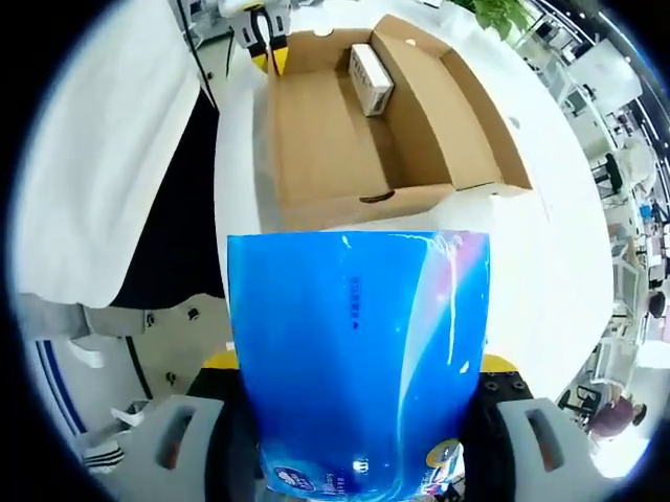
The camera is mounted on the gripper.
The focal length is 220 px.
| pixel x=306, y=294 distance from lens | 2.5 in |
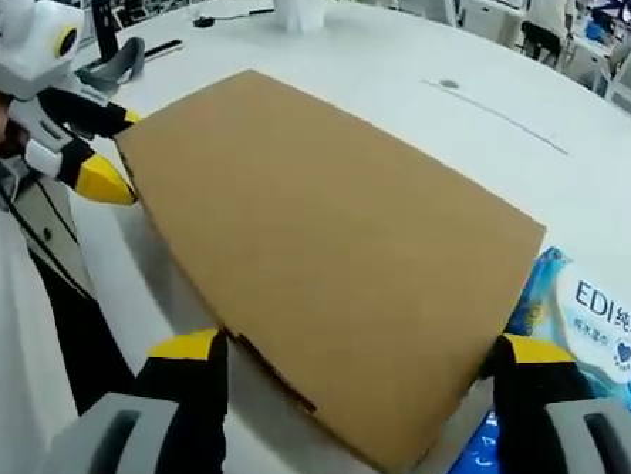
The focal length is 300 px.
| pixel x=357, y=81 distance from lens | 17.4 in |
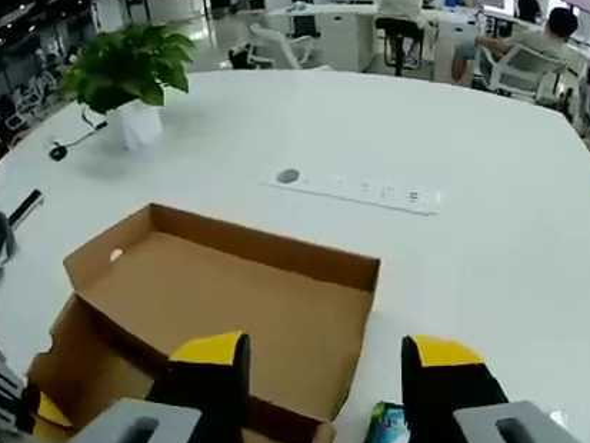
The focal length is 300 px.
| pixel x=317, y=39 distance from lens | 109.7 in |
